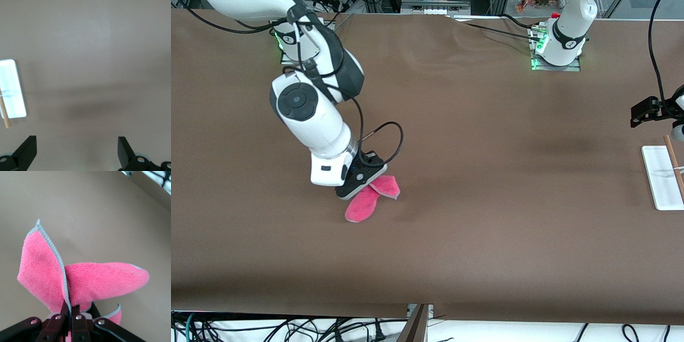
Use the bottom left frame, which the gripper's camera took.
| line length the towel at x=88, y=280 to the spot at x=125, y=188 (cm) | 37.2 |
| the spot at x=34, y=249 distance to camera (cm) | 16.8 |
| the spot at x=38, y=266 depth estimate (cm) | 16.6 |
| estimated depth of the towel at x=88, y=280 (cm) | 15.7 |
| measured depth of the spot at x=152, y=239 (cm) | 41.2 |
